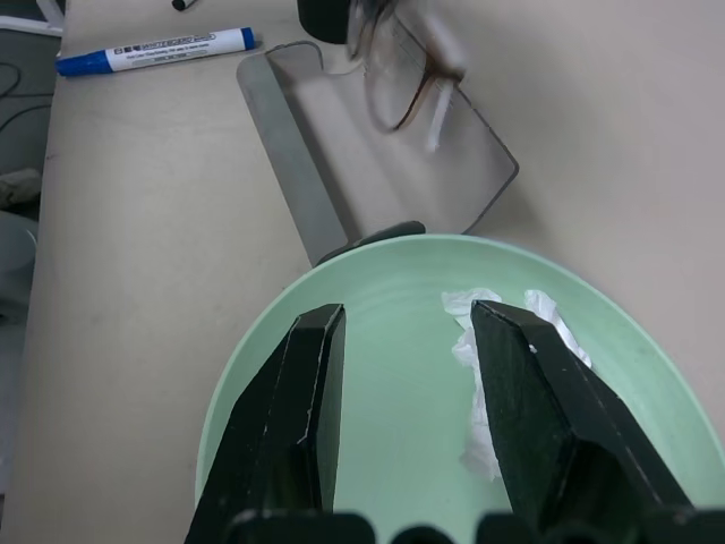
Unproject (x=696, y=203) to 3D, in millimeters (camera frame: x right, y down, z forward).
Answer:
(182, -37, 238)

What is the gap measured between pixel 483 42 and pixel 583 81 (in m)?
0.07

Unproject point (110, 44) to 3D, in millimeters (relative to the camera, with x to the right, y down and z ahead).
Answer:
(-154, -141, 272)

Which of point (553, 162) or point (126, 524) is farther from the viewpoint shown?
point (553, 162)

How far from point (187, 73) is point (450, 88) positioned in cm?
16.0

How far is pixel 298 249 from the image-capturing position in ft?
0.69

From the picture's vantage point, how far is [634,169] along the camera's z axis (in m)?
0.25

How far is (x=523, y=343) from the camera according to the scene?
0.08 m

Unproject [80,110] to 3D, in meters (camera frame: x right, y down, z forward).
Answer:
(-0.155, -0.090, 0.245)

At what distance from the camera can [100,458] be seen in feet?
0.53

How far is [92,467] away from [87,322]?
60 millimetres

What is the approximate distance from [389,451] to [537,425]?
111 millimetres

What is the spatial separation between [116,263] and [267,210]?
73mm

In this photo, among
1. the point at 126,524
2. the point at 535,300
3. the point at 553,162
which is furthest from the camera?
the point at 553,162

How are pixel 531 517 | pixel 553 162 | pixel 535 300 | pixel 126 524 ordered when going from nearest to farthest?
pixel 531 517 → pixel 126 524 → pixel 535 300 → pixel 553 162

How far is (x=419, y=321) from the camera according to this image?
0.19 meters

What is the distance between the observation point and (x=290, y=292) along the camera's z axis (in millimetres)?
169

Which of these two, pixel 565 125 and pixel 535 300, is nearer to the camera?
pixel 535 300

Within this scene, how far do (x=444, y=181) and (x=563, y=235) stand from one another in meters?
0.07

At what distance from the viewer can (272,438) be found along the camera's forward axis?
0.198 feet

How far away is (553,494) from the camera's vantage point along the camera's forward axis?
0.211 ft

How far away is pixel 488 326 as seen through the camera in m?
0.09

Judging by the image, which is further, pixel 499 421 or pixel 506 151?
pixel 506 151
